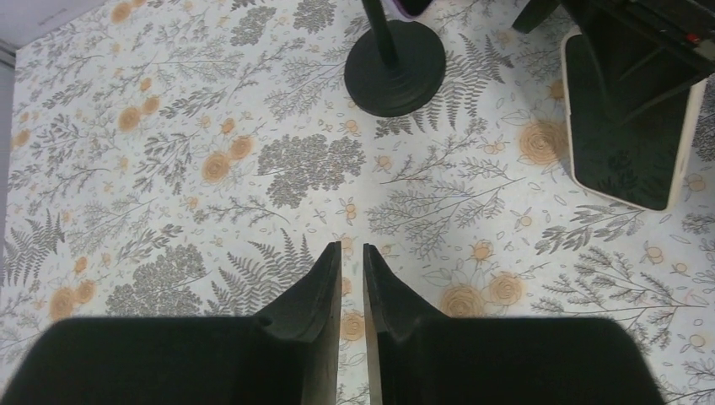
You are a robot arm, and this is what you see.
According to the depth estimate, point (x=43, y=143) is 55.7 centimeters from the camera.
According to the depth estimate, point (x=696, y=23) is 15.0 centimeters from the camera.
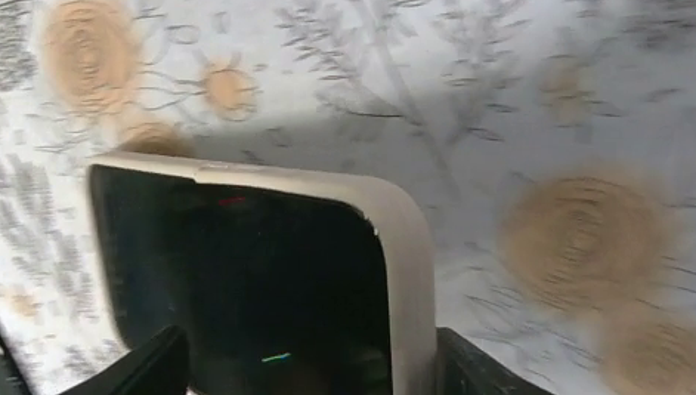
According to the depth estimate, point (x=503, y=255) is 19.3 centimeters from the camera.
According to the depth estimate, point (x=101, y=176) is 20.7 centimeters from the camera.
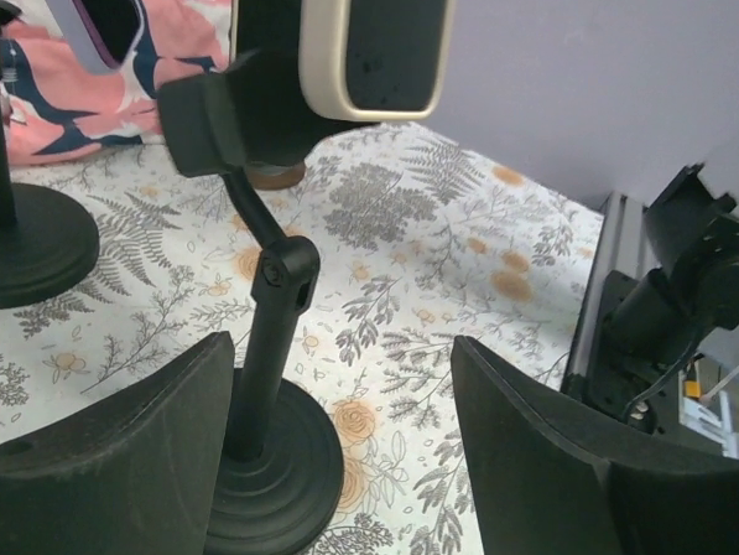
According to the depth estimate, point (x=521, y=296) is 47.2 centimeters from the camera.
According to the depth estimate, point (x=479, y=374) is 12.2 centimeters from the camera.
